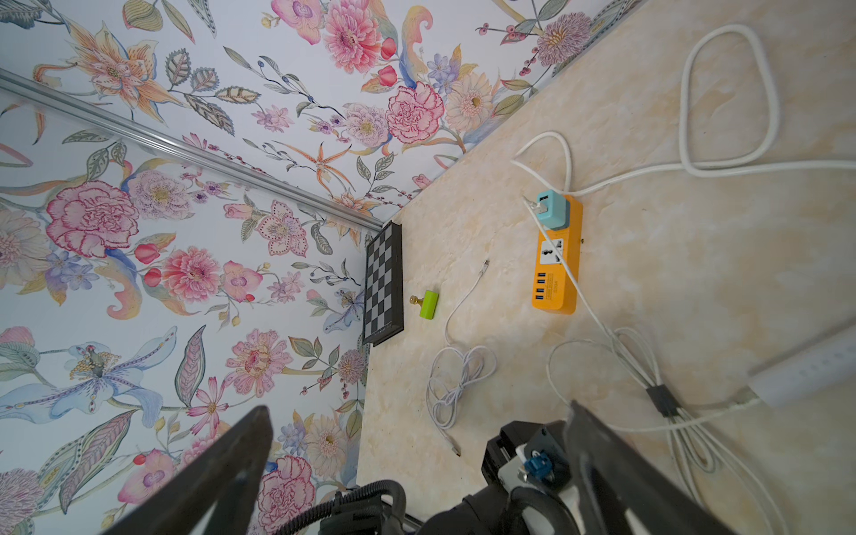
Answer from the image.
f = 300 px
How far do I need to slide sideways to line up with the orange power strip located at <554, 292> in meters?
Right by 0.184 meters.
State the distance between the gripper fingertips and the teal adapter located at <554, 218>. (in meters)
0.369 meters.
How far does the hand have to reach forward to get level with the orange power strip located at <554, 292> in meters?
0.285 meters.
